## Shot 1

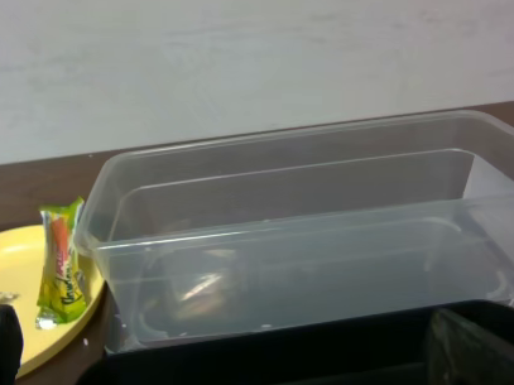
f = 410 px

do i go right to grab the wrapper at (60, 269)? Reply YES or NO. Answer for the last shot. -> NO.
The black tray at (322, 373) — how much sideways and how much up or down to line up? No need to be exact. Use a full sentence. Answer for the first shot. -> To line the gripper up with the black tray at (322, 373), it should move 66 mm to the right and 141 mm down.
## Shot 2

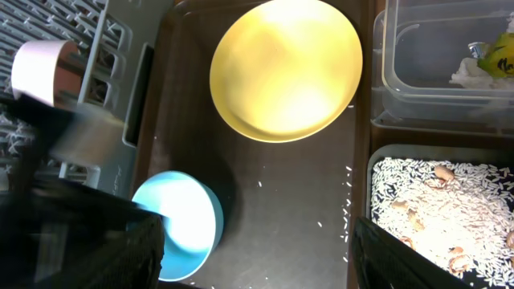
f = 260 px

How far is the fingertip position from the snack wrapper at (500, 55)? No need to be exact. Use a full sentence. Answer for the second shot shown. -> From the fingertips, the distance to the snack wrapper at (500, 55) comes to 262 mm.
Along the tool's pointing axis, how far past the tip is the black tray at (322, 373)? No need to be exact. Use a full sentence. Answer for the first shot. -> Along the tool axis, the black tray at (322, 373) sits beyond the tool tip by 118 mm.
